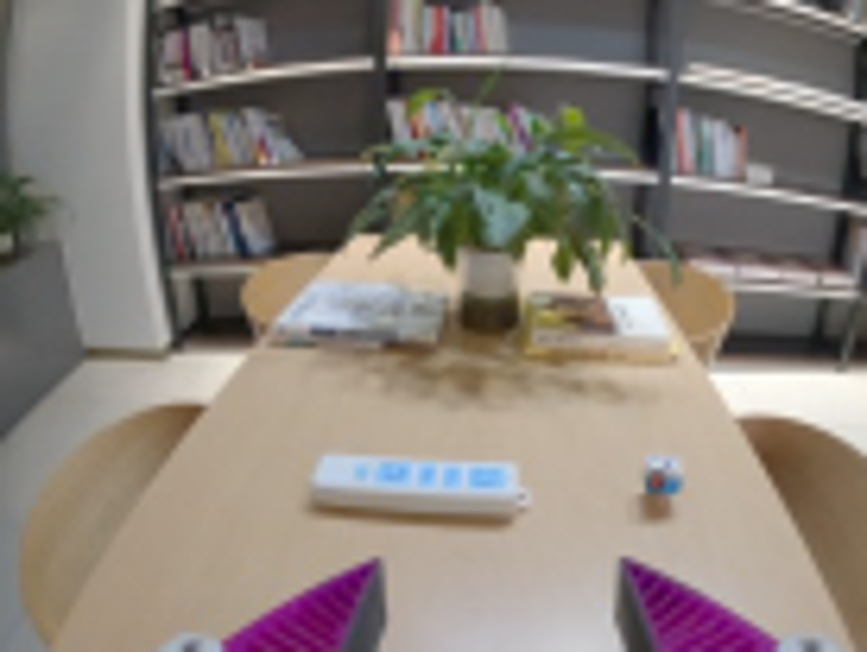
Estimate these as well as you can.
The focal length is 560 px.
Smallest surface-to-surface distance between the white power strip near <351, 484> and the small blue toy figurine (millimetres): 112
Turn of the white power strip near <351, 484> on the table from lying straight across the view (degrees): 7
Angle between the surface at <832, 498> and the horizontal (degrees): 66
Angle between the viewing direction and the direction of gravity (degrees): 65
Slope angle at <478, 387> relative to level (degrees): 0
